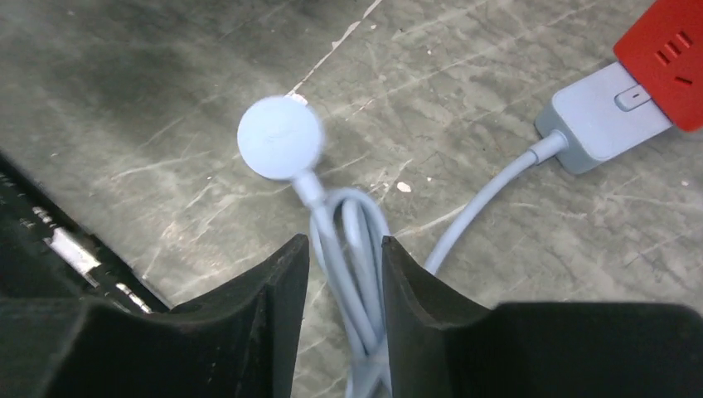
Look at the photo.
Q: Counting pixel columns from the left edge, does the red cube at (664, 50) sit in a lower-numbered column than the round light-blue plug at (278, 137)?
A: no
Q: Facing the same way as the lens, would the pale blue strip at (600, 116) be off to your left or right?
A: right
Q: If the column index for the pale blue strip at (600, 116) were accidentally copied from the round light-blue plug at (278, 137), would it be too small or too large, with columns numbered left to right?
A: too small
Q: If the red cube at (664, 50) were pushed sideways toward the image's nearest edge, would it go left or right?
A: right
